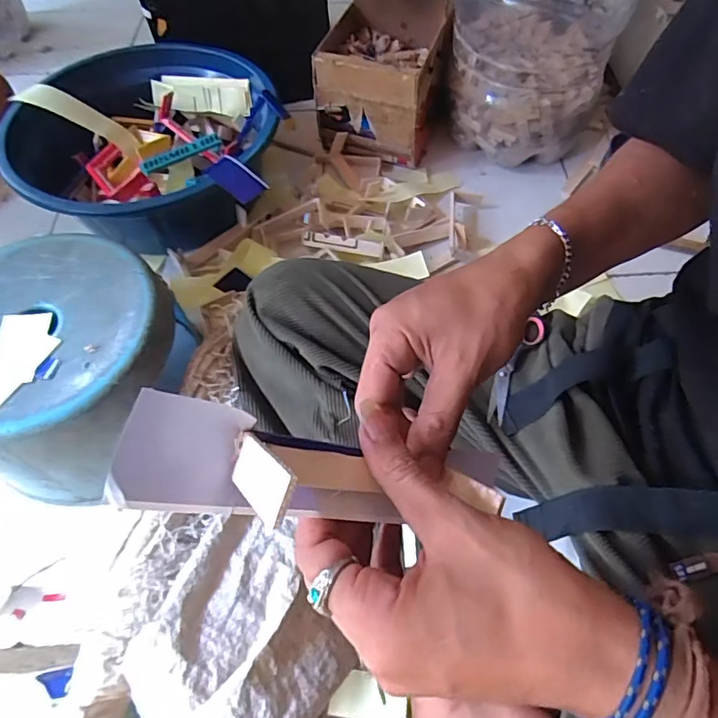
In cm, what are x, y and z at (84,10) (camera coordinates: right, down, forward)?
(-56.7, -72.7, 104.1)

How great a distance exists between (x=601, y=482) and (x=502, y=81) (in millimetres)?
563

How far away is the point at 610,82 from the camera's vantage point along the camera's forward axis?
86.9cm

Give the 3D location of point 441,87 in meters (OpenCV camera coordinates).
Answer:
(0.143, -0.464, 0.831)

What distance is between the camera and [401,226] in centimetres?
75.9

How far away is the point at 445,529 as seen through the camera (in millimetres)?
217

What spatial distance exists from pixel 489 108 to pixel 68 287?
60.0cm

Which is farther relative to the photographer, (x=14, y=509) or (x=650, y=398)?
(x=14, y=509)

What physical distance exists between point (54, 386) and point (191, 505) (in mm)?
335

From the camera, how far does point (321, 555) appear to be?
0.223 m

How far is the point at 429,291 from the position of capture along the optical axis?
0.904 ft

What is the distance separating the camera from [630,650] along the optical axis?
18.9 cm

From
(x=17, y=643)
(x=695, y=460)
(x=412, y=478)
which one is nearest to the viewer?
(x=412, y=478)

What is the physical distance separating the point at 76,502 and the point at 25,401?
0.520ft

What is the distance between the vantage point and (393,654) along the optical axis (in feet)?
0.649

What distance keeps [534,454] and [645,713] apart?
0.289 m

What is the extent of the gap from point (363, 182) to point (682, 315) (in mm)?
514

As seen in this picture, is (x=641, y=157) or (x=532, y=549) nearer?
(x=532, y=549)

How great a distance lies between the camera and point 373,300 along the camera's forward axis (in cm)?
51.1

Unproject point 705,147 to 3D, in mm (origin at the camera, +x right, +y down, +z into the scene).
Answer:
(223, -136, 306)

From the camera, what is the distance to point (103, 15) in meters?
1.051

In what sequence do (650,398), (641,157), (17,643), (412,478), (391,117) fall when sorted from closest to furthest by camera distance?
(412,478) < (641,157) < (650,398) < (17,643) < (391,117)

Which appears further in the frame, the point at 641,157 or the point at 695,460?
the point at 695,460
